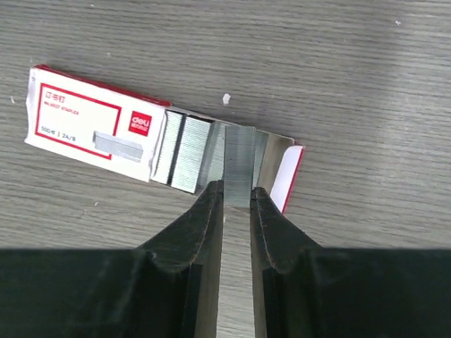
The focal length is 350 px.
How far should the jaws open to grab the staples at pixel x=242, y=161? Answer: approximately 13 mm
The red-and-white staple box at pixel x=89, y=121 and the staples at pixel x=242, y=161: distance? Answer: approximately 77 mm
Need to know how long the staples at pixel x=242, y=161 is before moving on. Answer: approximately 35 mm
